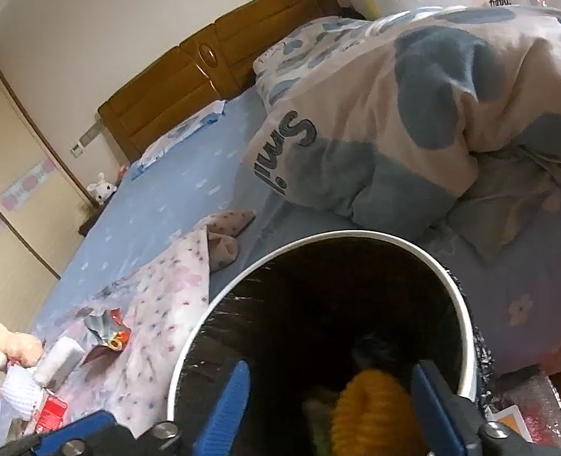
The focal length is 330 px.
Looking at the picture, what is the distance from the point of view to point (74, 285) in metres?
1.03

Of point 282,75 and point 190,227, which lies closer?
point 190,227

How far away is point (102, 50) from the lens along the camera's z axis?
77.01 inches

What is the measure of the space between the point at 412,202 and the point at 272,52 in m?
1.84

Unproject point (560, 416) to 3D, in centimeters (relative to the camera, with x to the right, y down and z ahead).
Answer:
(40.6, 26.3, 30.0)

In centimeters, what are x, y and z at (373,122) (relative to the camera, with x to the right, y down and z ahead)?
(9.0, -10.8, 31.6)

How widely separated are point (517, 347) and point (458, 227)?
202 millimetres

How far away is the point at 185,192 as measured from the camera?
3.262 feet

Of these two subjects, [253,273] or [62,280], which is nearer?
[253,273]

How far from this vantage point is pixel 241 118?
4.789 ft

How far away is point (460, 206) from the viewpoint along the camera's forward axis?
31.5 centimetres

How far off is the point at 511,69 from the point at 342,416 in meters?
0.32

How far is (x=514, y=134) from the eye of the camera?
0.833 feet

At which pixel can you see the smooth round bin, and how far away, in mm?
(464, 335), 134 mm

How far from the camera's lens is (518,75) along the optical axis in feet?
0.71

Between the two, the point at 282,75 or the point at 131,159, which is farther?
the point at 131,159

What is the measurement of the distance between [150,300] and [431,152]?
35.6 centimetres

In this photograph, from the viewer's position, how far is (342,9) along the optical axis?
5.947ft
